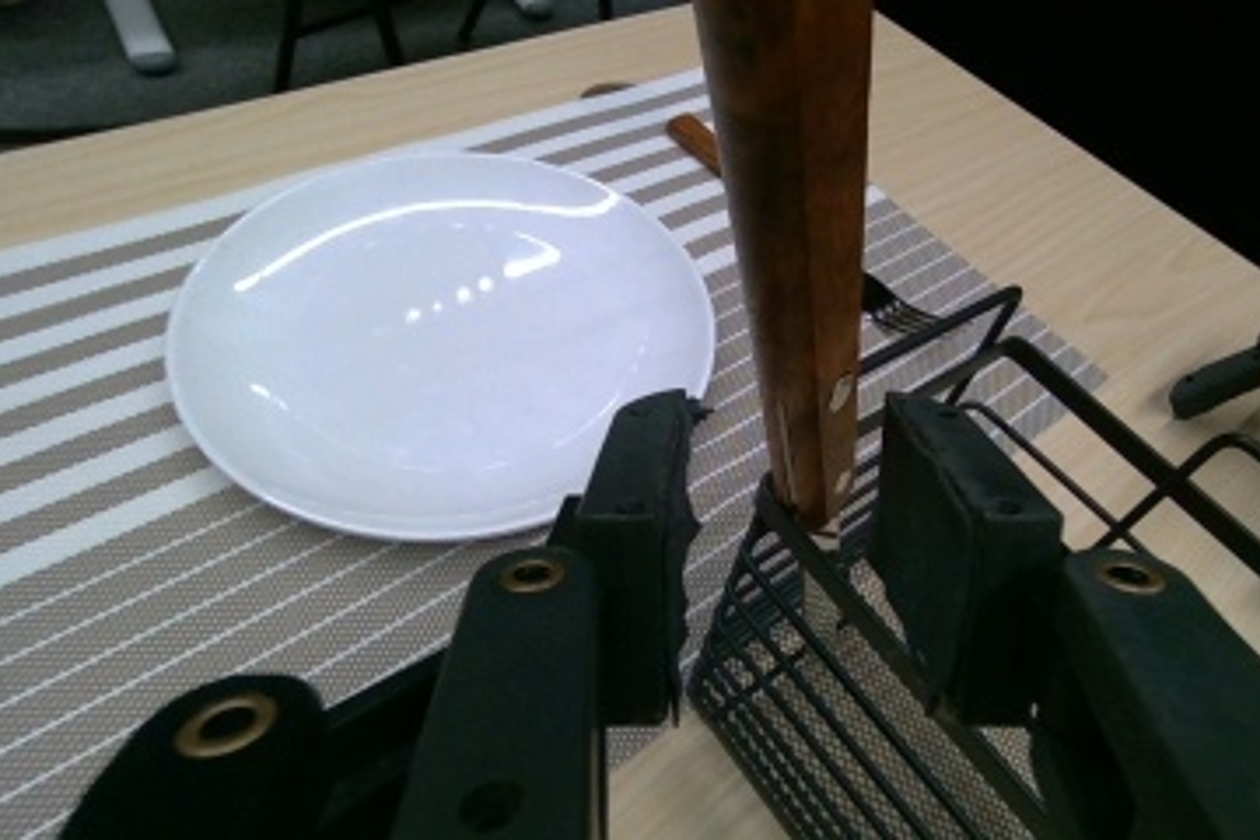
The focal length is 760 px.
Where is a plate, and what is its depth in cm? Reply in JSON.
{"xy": [428, 316], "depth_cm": 31.1}
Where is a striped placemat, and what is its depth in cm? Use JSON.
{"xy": [166, 586], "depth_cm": 23.5}
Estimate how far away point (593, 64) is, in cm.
45.3
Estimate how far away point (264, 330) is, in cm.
28.9
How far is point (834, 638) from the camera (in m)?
0.261
